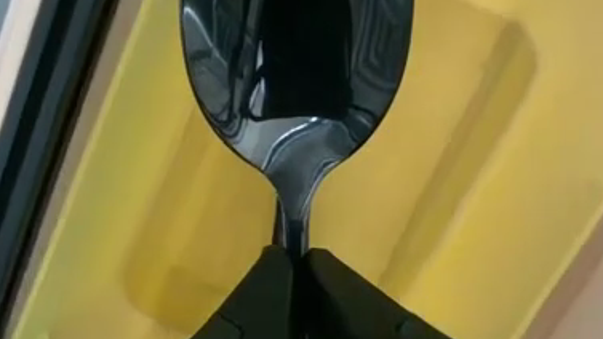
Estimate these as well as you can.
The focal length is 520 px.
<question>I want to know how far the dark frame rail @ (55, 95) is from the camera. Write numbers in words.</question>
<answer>Eighteen centimetres.</answer>
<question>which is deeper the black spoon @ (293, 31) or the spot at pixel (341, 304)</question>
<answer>The black spoon @ (293, 31).</answer>
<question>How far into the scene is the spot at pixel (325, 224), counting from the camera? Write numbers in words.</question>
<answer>Twenty centimetres.</answer>
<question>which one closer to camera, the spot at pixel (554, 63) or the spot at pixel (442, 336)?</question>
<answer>The spot at pixel (442, 336).</answer>
